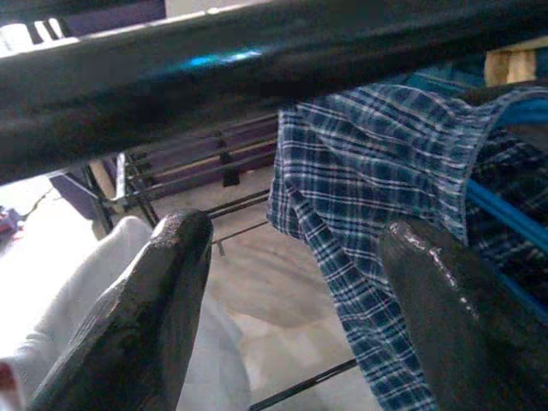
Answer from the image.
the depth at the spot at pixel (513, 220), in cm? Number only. 17.8
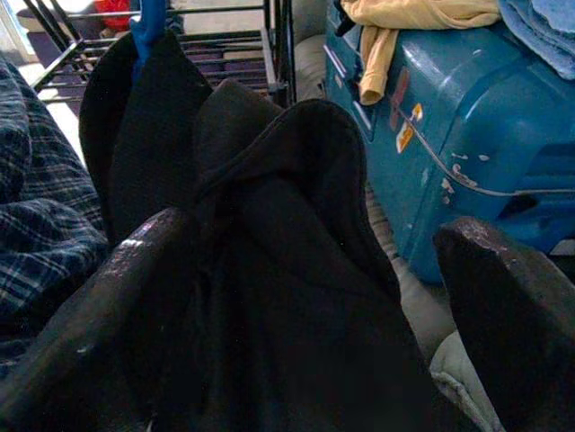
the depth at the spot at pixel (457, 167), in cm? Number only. 33.3
